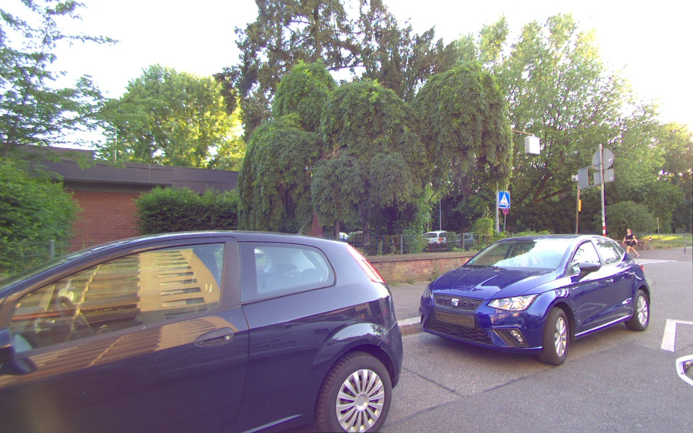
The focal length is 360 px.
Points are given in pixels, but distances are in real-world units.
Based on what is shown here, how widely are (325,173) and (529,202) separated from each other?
87.7 ft

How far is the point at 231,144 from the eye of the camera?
4446cm

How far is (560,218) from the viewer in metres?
28.6

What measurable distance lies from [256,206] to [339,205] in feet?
8.68

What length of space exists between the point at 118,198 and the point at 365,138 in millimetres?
11444

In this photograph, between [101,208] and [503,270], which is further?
[101,208]

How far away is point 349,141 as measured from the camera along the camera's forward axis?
932cm

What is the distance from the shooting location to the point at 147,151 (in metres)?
42.9

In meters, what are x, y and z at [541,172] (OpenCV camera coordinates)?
(18.27, -4.24, 33.82)

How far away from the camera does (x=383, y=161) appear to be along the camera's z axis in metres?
8.66

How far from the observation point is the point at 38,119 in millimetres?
7847

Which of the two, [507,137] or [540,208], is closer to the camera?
[507,137]

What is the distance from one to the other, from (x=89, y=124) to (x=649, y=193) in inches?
1535

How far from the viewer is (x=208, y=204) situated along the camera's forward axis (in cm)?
1392

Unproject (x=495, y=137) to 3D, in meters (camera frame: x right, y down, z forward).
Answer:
(3.69, -1.97, 8.96)

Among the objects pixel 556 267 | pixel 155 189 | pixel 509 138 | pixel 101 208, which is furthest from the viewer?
pixel 101 208

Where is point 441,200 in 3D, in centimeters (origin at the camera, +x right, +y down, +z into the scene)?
(1081, -205, 4143)

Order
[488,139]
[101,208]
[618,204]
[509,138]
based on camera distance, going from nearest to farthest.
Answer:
[488,139] < [509,138] < [101,208] < [618,204]

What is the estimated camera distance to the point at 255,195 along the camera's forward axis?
33.0 ft

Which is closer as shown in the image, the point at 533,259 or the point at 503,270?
the point at 503,270

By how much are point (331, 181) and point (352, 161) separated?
0.70 metres

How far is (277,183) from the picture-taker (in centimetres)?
987

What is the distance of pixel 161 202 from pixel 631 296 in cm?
1352
